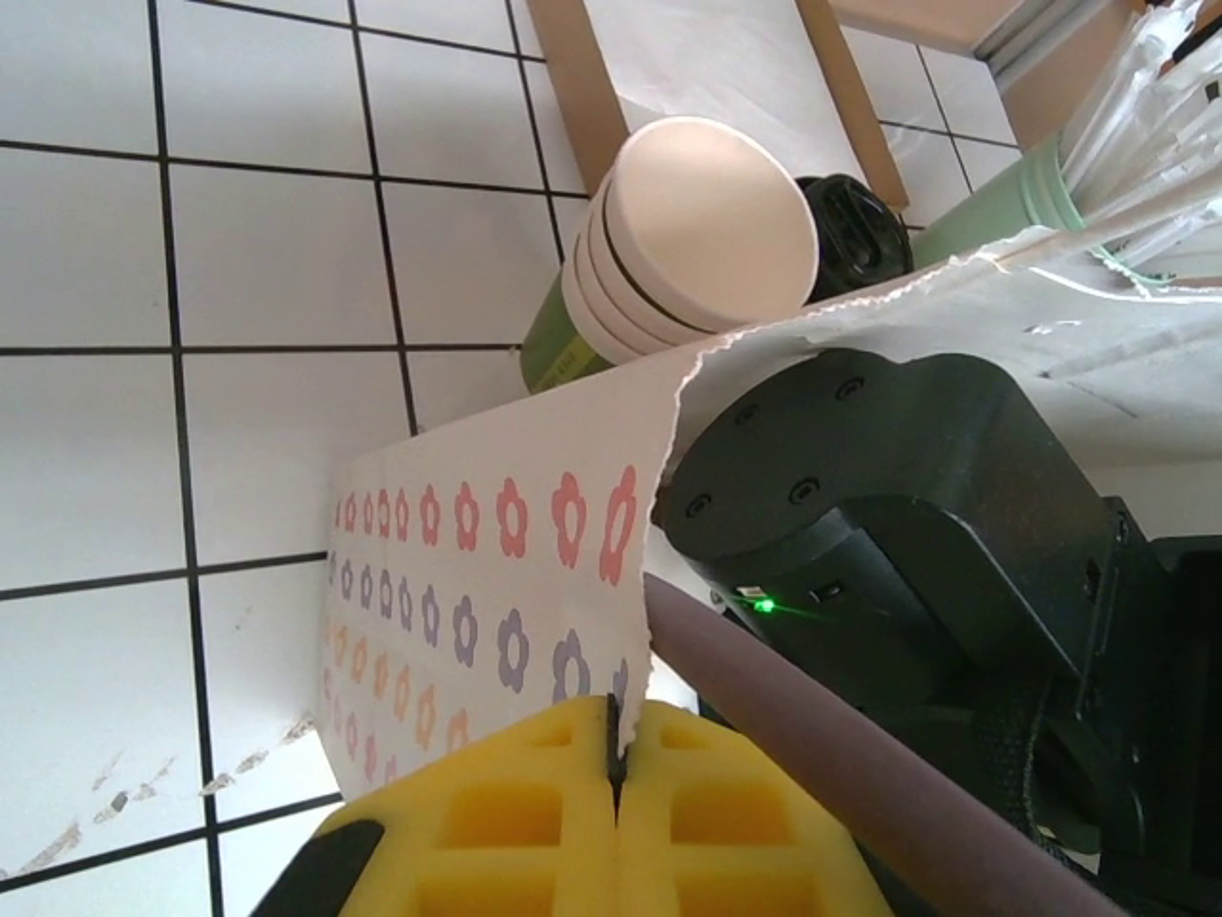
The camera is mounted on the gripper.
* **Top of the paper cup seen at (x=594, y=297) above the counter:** 12.2 cm
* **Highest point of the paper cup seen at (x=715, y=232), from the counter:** 15.5 cm
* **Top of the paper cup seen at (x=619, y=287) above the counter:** 13.9 cm
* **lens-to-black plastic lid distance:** 36.5 cm
